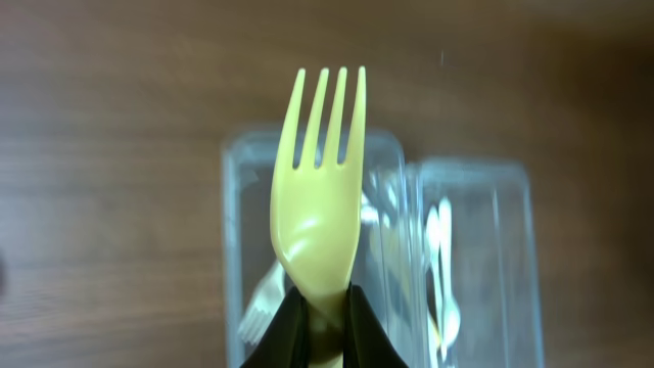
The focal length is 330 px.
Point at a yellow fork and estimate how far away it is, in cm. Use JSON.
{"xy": [317, 192], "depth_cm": 8.6}
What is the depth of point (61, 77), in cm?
25.5
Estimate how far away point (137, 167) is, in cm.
26.9
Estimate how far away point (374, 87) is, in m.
0.371
